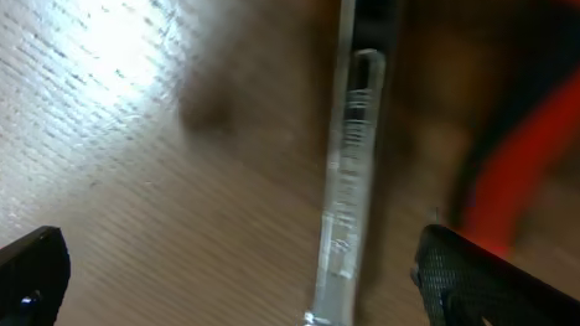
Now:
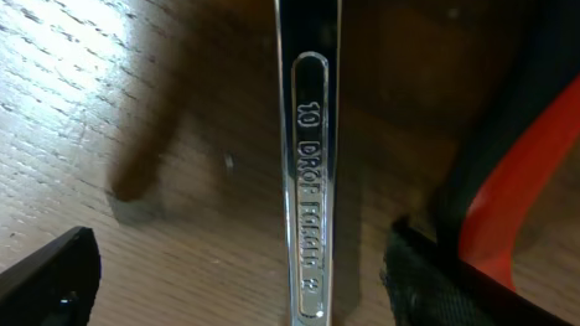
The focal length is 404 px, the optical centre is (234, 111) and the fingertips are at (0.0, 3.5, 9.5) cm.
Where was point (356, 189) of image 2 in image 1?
[387, 169]
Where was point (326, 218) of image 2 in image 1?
[362, 188]
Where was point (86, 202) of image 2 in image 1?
[160, 135]
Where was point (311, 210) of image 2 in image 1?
[350, 178]
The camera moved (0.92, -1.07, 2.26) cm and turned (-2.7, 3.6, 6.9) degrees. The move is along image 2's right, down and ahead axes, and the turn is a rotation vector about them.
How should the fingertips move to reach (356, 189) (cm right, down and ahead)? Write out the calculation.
In image 1: (387, 169)
Lens distortion: small
Corrected for the turn = (387, 169) rotated by (2.7, -3.6, -6.9) degrees = (363, 132)
Shift in y = 132 - 189 = -57 px
Pixels from centre = 132 - 111 = 21 px
Depth = (focal length * move down - pixels from centre * move ahead) / shift = (404 * (-1.07) - 21 * 2.26) / (-57) = (-432.28 - 47.46) / (-57) = -479.74 / (-57) = 8.4 cm
Right of the camera = (x - centre x) * depth / focal length = (356 - 234) * 8.4 / 404 = 2.5 cm
Down from the camera = (y - centre y) * depth / focal length = (189 - 111) * 8.4 / 404 = 1.6 cm
From the fingertips = (right, down, depth) - fingertips = (2.5, 1.6, 8.4) - (0.0, 3.5, 9.5) = (2.5, -1.9, -1.1) cm
Between the fingers? no
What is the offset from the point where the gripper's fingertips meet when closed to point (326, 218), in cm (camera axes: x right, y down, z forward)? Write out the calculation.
In image 1: (362, 188)
Lens distortion: small
Corrected for the turn = (362, 188) rotated by (2.7, -3.6, -6.9) degrees = (341, 153)
Shift in y = 153 - 218 = -65 px
Pixels from centre = 153 - 111 = 42 px
Depth = (focal length * move down - pixels from centre * move ahead) / shift = (404 * (-1.07) - 42 * 2.26) / (-65) = (-432.28 - 94.92) / (-65) = -527.2 / (-65) = 8.1 cm
Right of the camera = (x - centre x) * depth / focal length = (326 - 234) * 8.1 / 404 = 1.8 cm
Down from the camera = (y - centre y) * depth / focal length = (218 - 111) * 8.1 / 404 = 2.1 cm
From the fingertips = (right, down, depth) - fingertips = (1.8, 2.1, 8.1) - (0.0, 3.5, 9.5) = (1.8, -1.4, -1.4) cm
Between the fingers? maybe
